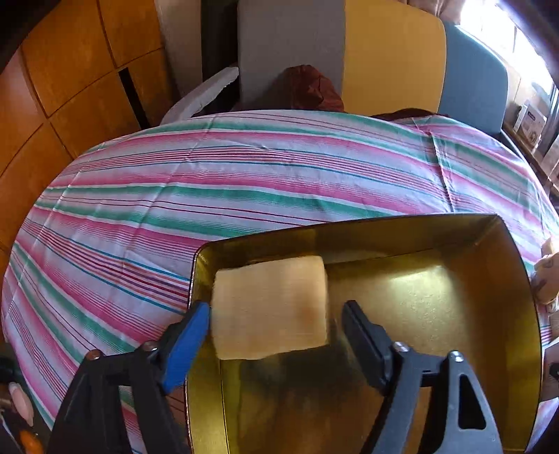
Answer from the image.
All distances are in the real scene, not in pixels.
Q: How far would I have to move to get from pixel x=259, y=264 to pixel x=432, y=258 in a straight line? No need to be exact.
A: ~0.16 meters.
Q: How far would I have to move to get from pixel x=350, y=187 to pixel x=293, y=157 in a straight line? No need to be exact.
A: ~0.08 meters.
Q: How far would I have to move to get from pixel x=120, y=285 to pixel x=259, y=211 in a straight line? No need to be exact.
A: ~0.16 meters.
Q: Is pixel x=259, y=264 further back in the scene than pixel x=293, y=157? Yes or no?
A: No.
